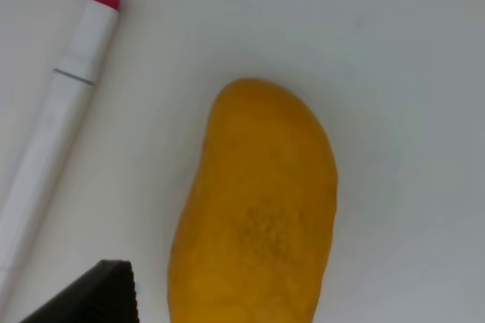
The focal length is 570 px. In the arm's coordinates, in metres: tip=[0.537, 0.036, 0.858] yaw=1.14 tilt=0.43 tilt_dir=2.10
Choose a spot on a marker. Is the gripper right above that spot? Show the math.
Marker: pixel (76, 73)
Going straight down, the gripper lands at: (256, 206)
Error right in the image ≈ -0.063 m
Error up in the image ≈ 0.049 m
Image right, in the arm's axes = (cos(yaw), sin(yaw)) = (cos(1.14), sin(1.14)) = (0.418, 0.909)
Image up, in the arm's axes = (-sin(yaw), cos(yaw)) = (-0.909, 0.418)
Move = error right × image right + error up × image up = -0.063 × (0.418, 0.909) + 0.049 × (-0.909, 0.418) = (-0.071, -0.037) m
New position = tip + move = (0.537, 0.036) + (-0.071, -0.037) = (0.466, -0.001) m
Length of the move = √((-0.071)² + (-0.037)²) = 0.080 m
Lined up (within 0.02 m)? 0.080 ≥ 0.02, so no
